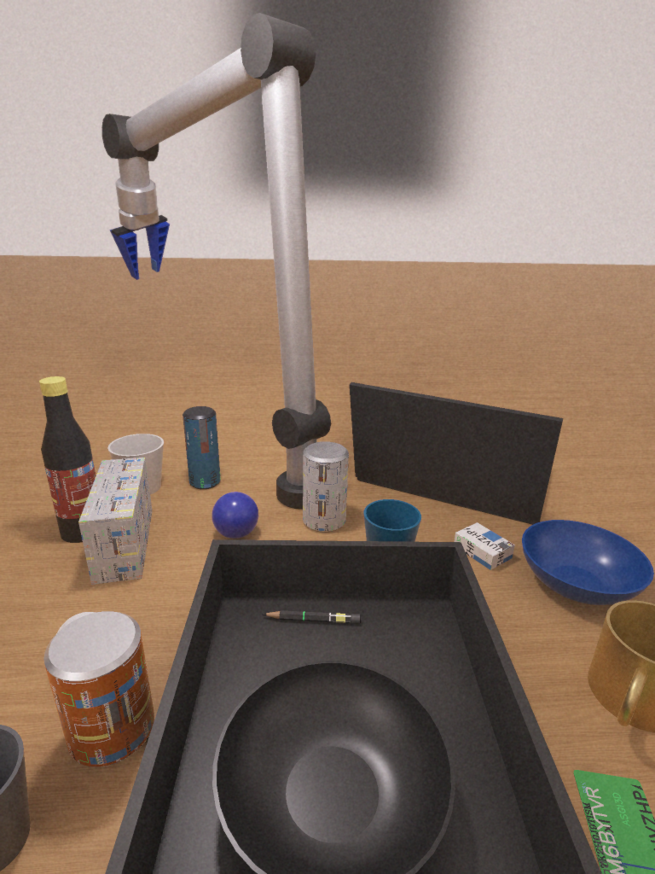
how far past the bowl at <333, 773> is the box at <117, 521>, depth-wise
7.4 inches
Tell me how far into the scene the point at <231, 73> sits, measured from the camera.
26.0 inches
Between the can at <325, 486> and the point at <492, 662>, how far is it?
12.8 inches
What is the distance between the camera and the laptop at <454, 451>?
30.8 inches
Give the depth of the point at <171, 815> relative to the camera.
15.9 inches
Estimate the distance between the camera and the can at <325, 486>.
28.7 inches
